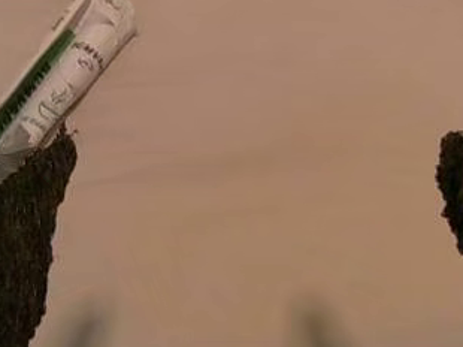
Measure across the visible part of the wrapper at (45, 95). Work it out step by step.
Physical span: about 2.6 cm
Endpoints: (19, 75), (67, 113)
Span in the image = sqrt((67 - 19)^2 + (113 - 75)^2) = 61 px
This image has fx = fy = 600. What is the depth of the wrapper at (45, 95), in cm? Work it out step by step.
Depth = focal length * physical span / span in the image = 600 * 2.6 / 61 = 25.6 cm
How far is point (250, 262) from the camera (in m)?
0.22
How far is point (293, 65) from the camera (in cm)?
27.1
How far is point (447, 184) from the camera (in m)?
0.11
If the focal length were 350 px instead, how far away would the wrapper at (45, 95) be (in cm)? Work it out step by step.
Depth = focal length * physical span / span in the image = 350 * 2.6 / 61 = 14.9 cm
